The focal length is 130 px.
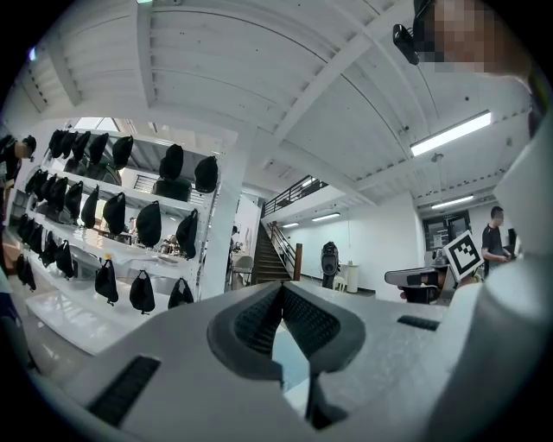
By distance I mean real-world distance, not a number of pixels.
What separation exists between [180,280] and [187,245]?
8.57 inches

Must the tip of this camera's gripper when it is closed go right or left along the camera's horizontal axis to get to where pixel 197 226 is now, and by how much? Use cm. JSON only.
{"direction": "left", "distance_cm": 50.3}

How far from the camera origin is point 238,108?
133.9cm

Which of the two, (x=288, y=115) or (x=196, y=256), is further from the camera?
(x=288, y=115)

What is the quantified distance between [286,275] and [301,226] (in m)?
2.390

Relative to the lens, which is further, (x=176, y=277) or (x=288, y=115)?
(x=288, y=115)

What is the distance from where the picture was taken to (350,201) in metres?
3.493

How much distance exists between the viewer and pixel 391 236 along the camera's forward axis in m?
2.630

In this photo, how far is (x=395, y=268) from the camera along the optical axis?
2.372 meters

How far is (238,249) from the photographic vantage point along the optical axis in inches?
148.49

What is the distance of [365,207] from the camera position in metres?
3.387

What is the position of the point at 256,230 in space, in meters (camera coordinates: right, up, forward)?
(-0.576, -0.327, 3.344)

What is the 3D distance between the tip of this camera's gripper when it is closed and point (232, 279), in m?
3.353

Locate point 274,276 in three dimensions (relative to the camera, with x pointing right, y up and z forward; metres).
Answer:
(-0.114, -1.653, 3.496)

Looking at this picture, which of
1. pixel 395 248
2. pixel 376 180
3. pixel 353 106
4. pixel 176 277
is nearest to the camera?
pixel 176 277

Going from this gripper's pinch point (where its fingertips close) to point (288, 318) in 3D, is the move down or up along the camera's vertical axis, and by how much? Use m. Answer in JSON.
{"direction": "down", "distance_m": 0.030}

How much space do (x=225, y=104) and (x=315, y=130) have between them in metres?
1.256

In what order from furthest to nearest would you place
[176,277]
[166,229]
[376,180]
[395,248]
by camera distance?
[166,229], [395,248], [376,180], [176,277]

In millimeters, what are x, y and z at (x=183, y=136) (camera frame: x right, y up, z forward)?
(-3223, 2784, 3426)

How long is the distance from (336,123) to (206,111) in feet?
5.669

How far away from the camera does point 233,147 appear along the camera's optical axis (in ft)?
4.653

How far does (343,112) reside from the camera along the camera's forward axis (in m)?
1.226

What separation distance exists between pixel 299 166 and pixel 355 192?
4.868 ft

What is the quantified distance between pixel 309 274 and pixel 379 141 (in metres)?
4.483

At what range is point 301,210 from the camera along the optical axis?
4187 millimetres

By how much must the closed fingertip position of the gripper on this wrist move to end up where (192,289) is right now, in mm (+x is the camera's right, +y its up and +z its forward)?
(-521, -373, 527)

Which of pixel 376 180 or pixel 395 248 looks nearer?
pixel 376 180
